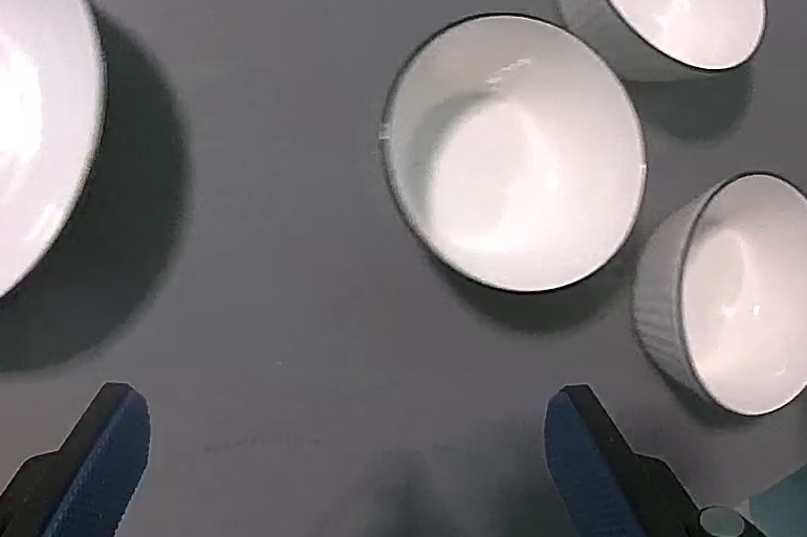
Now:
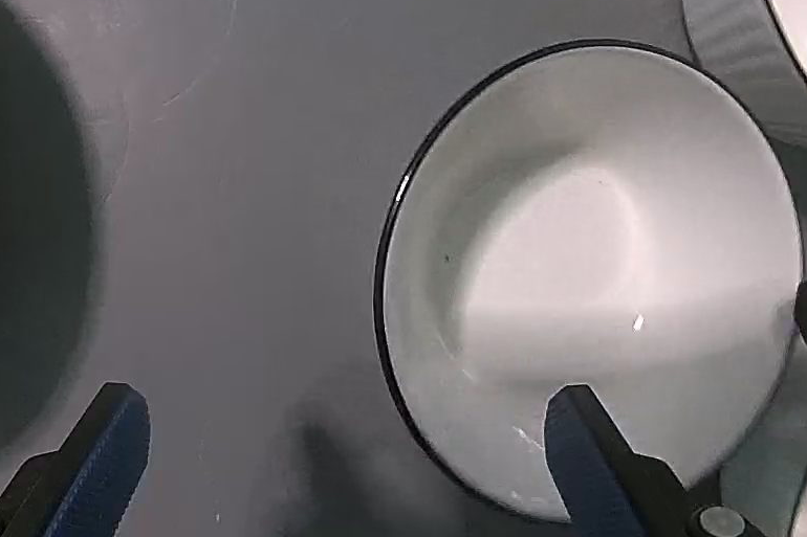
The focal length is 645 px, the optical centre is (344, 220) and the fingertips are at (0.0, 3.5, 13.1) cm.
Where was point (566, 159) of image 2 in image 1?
[484, 98]
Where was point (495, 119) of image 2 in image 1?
[431, 76]
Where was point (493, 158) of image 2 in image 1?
[435, 103]
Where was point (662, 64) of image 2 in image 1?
[532, 28]
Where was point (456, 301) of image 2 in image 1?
[425, 191]
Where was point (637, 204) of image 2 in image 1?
[535, 123]
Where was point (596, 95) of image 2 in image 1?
[495, 53]
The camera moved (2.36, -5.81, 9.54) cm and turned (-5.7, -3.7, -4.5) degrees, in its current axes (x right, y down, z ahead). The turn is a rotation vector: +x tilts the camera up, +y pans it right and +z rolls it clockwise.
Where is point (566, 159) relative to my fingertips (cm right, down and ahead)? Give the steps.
Same point in image 1: (484, 98)
Lens distortion: small
With the camera's turn undone = (484, 98) rotated by (5.7, 3.7, 4.5) degrees = (544, 41)
Disparity in y = 41 − 159 = -118 px
Pixels from centre = 41 − 220 = -179 px
Depth = (focal length × move down − pixels from centre × move ahead) / disparity = (645 × (-5.81) − (-179) × 9.54) / (-118) = (-3747.45 − (-1707.66)) / (-118) = -2039.79 / (-118) = 17.3 cm
Right of the camera ≈ 6.2 cm
Down from the camera ≈ -1.7 cm
From the fingertips = (right, down, depth) − fingertips = (6.2, -1.7, 17.3) − (0.0, 3.5, 13.1) = (6.2, -5.2, 4.2) cm
Would closing now pinch that exact spot? no
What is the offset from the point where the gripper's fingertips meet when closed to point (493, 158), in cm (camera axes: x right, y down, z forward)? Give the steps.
Same point in image 1: (435, 103)
Lens distortion: small
With the camera's turn undone = (435, 103) rotated by (5.7, 3.7, 4.5) degrees = (492, 43)
Disparity in y = 43 − 158 = -115 px
Pixels from centre = 43 − 220 = -177 px
Depth = (focal length × move down − pixels from centre × move ahead) / disparity = (645 × (-5.81) − (-177) × 9.54) / (-115) = (-3747.45 − (-1688.58)) / (-115) = -2058.87 / (-115) = 17.9 cm
Right of the camera = (x − centre x) × depth / focal length = (493 − 344) × 17.9 / 645 = 4.1 cm
Down from the camera = (y − centre y) × depth / focal length = (158 − 220) × 17.9 / 645 = -1.7 cm
From the fingertips = (right, down, depth) − fingertips = (4.1, -1.7, 17.9) − (0.0, 3.5, 13.1) = (4.1, -5.2, 4.8) cm
Would closing now pinch that exact spot? no
